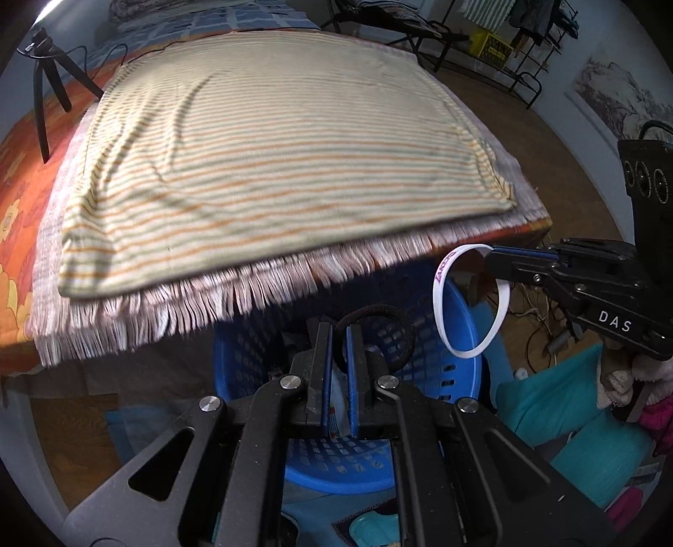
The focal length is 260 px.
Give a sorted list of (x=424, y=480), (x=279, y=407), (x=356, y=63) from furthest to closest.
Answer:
(x=356, y=63) → (x=279, y=407) → (x=424, y=480)

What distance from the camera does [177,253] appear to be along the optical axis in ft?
0.490

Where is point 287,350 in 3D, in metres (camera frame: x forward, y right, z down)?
(0.382, -0.076, 0.130)

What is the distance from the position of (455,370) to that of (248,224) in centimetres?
24.7

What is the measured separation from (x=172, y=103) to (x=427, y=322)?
0.402 meters

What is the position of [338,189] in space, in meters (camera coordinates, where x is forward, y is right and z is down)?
(0.202, 0.001, -0.061)

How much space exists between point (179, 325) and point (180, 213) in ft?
0.263

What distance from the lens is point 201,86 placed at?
227 millimetres

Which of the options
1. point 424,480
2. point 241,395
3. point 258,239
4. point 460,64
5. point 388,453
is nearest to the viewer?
point 424,480

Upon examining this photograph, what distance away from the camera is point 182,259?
14.9cm

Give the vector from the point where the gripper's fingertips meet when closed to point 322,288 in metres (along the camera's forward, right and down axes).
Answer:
(0.043, -0.009, -0.020)

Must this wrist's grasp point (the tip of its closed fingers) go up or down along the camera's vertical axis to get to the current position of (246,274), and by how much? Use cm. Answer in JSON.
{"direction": "up", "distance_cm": 3.0}

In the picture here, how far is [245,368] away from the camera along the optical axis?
0.242m

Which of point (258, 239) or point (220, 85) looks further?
point (220, 85)

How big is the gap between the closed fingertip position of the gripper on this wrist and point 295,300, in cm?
4.6

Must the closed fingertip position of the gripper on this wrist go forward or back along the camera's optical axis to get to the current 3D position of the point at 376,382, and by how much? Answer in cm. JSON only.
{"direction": "back", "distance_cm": 5.2}

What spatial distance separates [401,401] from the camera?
0.221 feet

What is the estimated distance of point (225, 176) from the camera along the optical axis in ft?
0.598

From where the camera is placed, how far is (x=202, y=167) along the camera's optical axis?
0.180m

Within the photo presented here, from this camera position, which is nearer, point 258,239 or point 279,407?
point 279,407

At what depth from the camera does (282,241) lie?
17.1 centimetres

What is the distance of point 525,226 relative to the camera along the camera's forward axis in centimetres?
27.9

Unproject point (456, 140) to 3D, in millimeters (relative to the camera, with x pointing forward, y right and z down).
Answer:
(295, 161, -170)

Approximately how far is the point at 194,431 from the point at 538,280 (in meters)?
0.176

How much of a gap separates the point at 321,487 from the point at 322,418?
148 millimetres

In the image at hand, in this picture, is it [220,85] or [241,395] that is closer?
[241,395]

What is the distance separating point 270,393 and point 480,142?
399mm
